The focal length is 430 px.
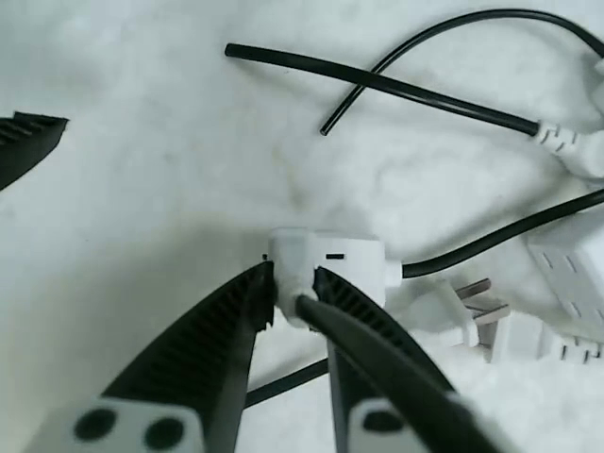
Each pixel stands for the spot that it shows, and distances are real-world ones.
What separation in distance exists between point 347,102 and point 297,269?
79mm

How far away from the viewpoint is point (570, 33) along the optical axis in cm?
17.5

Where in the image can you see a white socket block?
(344, 264)

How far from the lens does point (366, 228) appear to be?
0.561ft

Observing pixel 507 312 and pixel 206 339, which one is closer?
pixel 206 339

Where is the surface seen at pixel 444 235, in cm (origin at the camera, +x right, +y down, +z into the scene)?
(5.8, 0.6, 17.0)

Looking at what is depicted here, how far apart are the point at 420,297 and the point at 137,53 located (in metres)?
0.15

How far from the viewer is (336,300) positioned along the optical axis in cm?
11.5

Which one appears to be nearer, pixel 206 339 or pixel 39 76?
pixel 206 339

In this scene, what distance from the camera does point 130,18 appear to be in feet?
0.60

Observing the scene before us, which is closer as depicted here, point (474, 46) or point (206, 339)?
point (206, 339)

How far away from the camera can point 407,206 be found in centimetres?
17.1

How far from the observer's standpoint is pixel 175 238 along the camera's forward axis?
0.570ft

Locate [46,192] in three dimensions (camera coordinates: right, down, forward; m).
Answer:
(-0.101, -0.011, 0.175)

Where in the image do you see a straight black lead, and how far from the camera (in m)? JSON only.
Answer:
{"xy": [378, 83], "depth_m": 0.155}

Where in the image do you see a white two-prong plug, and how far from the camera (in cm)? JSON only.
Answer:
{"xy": [444, 320], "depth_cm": 16.5}

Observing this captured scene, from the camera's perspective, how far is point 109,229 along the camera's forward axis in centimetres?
17.4

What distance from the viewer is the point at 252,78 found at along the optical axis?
0.594 ft

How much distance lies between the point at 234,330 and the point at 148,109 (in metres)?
0.12

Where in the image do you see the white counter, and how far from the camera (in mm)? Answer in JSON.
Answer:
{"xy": [142, 237], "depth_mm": 173}

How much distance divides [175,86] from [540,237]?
158 millimetres
